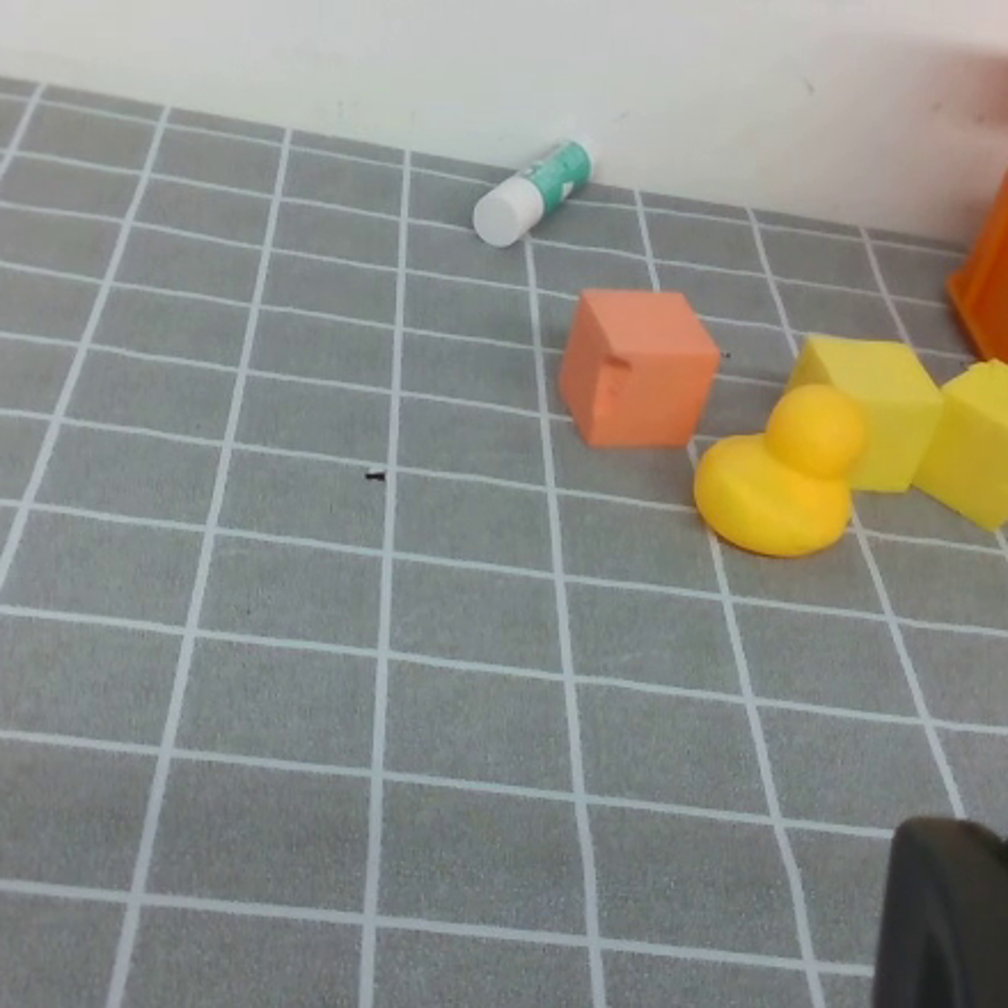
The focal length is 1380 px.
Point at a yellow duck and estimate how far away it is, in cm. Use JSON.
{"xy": [770, 491], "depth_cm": 42.1}
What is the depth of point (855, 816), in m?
0.354
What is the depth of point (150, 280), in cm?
48.2
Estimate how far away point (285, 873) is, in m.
0.309
